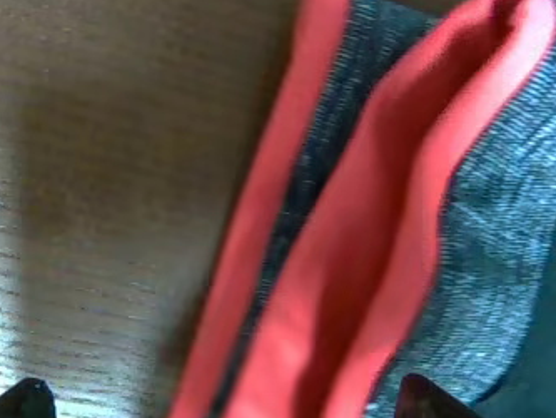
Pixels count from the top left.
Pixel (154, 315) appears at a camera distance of 5.3 in.
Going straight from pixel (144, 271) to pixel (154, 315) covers 0.5 in.
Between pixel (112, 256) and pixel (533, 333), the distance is 4.6 in.
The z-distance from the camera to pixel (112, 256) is 5.1 in.
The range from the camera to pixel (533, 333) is 6.3 in.
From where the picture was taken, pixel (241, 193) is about 5.4 in away.
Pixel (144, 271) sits 5.2 in from the camera.
